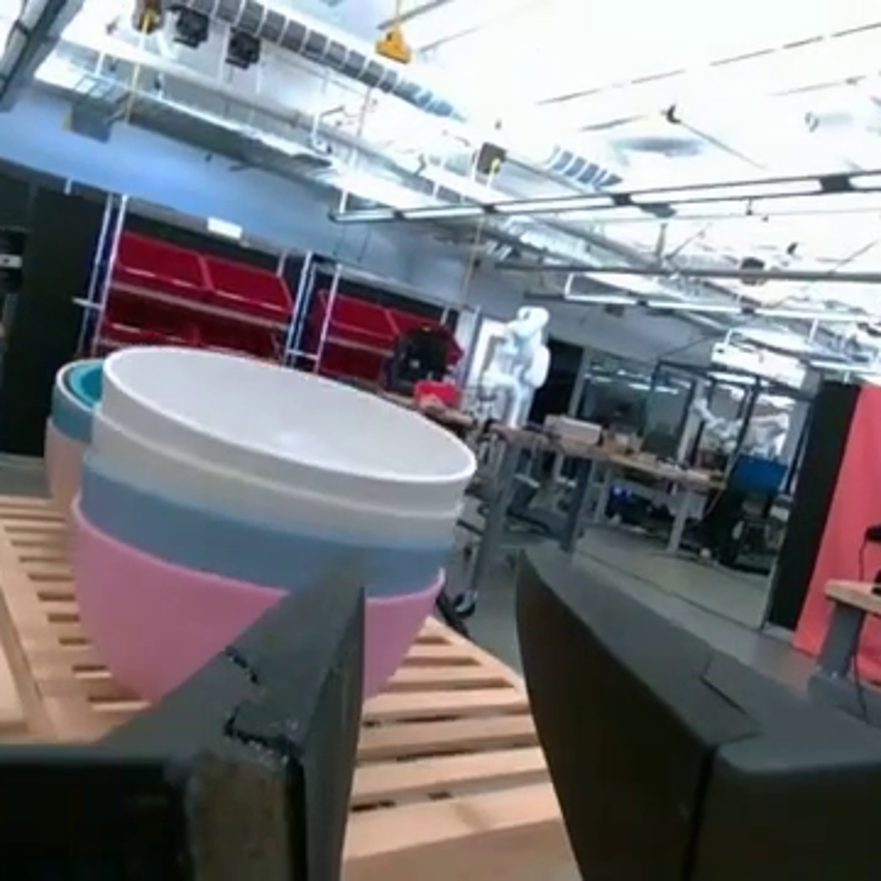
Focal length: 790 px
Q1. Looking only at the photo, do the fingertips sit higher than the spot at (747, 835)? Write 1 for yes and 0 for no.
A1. 1

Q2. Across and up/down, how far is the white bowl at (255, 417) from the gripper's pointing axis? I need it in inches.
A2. left 2.3; down 2.1

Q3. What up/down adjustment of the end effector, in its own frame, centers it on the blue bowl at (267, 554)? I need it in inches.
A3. down 2.6

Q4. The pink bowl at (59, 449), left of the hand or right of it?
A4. left

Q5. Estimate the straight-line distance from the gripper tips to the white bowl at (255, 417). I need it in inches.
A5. 9.6

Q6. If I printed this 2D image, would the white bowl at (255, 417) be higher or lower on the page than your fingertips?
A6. higher

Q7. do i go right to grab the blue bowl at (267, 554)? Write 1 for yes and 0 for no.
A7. 0

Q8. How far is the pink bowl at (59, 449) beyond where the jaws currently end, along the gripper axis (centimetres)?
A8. 32.6

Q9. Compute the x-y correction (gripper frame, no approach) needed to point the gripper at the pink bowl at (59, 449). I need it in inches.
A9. left 7.3; down 4.1

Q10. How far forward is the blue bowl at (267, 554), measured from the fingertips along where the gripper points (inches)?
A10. 5.1

